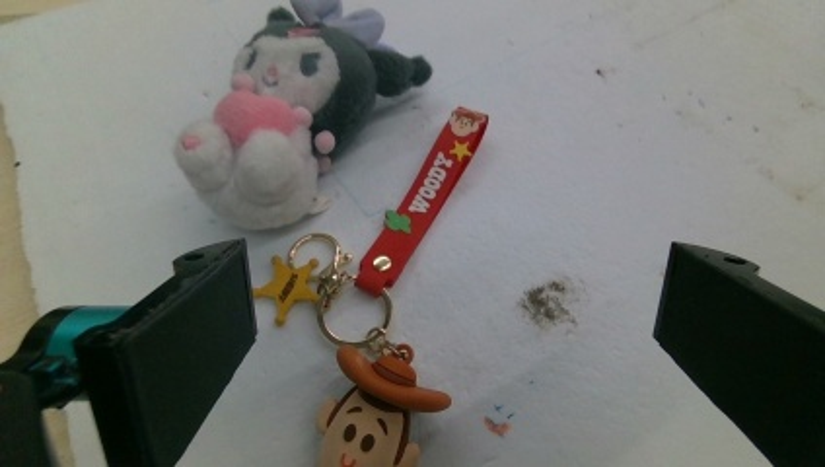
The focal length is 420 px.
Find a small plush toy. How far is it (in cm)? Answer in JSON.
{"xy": [283, 117], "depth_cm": 16.4}
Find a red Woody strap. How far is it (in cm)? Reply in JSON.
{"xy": [423, 199], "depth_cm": 19.7}
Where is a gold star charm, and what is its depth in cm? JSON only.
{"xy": [286, 285], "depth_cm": 17.7}
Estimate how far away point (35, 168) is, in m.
0.21
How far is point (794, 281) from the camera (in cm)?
18.4
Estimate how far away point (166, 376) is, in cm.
6.3
